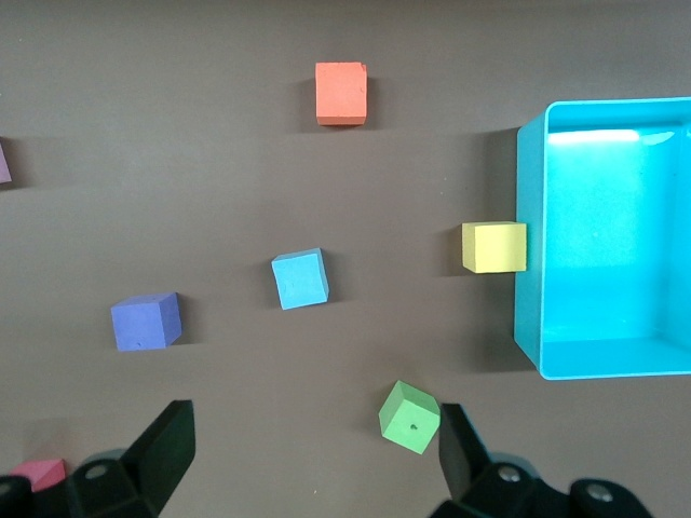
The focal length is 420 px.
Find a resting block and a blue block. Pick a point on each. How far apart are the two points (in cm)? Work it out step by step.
Resting block: pixel (408, 414), depth: about 54.6 cm
Blue block: pixel (298, 272), depth: about 51.8 cm
Offset in the image plane: about 23.5 cm
Depth offset = 54.6 - 51.8 = 2.8 cm
Total distance = sqrt(offset in the image plane^2 + depth offset^2) = sqrt(23.5^2 + 2.8^2) = 23.7 cm
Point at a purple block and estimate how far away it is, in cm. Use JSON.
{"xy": [5, 177], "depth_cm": 54.2}
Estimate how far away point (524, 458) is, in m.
0.620
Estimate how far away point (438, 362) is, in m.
0.599
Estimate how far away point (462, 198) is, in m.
0.566
